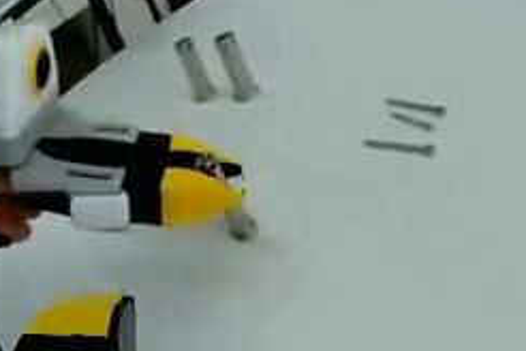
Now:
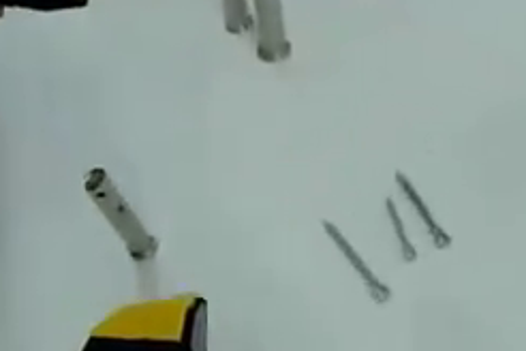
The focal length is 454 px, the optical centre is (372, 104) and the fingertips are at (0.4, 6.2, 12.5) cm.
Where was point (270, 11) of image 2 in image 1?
[236, 59]
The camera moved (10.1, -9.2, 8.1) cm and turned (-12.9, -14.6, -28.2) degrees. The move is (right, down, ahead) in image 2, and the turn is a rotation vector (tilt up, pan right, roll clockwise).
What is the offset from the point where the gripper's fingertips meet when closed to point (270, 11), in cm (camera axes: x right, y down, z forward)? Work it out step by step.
Same point in image 1: (236, 59)
Lens distortion: small
Without the rotation = (236, 59) rotated by (12.9, 14.6, 28.2) degrees = (410, -75)
Disparity in x = 410 − 270 = 140 px
Pixels from centre = 410 − 372 = 38 px
Depth = (focal length × move right − pixels from centre × move ahead) ÷ disparity = (454 × 10.1 − 38 × 8.1) ÷ 140 = (4585.4 − 307.8) ÷ 140 = 4277.6 ÷ 140 = 30.6 cm
Right of the camera ≈ -7.1 cm
Down from the camera ≈ -6.5 cm
From the fingertips = (right, down, depth) − fingertips = (-7.1, -6.5, 30.6) − (0.4, 6.2, 12.5) = (-7.5, -12.7, 18.1) cm
Between the fingers? no
